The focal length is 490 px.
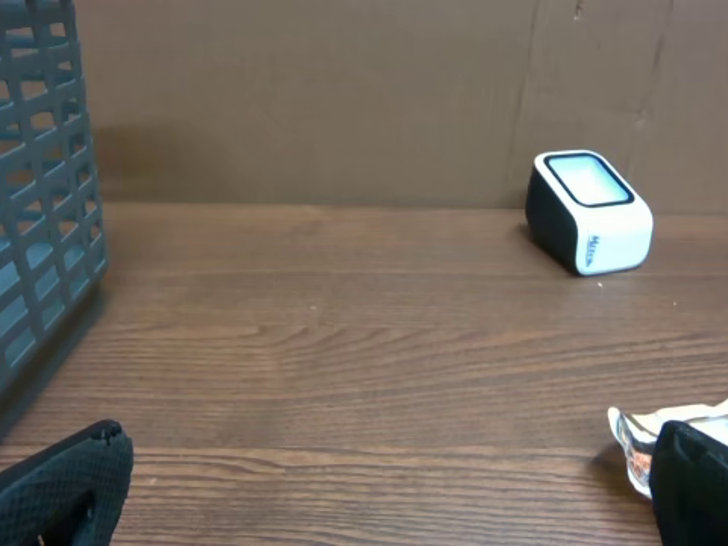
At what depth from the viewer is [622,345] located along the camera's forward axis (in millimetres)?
384

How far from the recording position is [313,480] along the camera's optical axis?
10.98 inches

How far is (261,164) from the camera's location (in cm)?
62.3

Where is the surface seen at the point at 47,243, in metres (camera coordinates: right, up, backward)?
(-0.203, 0.019, -0.324)

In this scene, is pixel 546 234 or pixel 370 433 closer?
pixel 370 433

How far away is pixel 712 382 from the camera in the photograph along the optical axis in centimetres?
34.6

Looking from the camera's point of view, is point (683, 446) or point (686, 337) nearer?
point (683, 446)

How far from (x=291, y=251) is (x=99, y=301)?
182mm

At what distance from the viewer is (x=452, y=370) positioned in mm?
359

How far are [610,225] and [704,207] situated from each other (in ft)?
0.848

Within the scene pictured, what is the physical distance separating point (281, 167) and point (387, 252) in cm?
20.0

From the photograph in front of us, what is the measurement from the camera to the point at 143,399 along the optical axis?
0.333 metres

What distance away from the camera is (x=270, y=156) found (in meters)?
0.618

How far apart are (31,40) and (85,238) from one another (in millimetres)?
131

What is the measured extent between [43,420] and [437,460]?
0.812 ft

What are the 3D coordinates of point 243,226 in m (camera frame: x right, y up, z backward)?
(-0.137, 0.053, -0.570)

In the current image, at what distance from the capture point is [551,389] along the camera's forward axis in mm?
341

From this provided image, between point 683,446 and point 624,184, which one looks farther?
point 624,184

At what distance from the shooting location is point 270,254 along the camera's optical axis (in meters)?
0.512

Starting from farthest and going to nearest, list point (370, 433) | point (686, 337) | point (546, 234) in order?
point (546, 234), point (686, 337), point (370, 433)

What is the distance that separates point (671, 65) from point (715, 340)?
32.6cm

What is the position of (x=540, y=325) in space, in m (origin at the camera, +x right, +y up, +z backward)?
(0.149, -0.044, -0.408)

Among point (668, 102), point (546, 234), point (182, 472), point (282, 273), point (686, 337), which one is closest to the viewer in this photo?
point (182, 472)
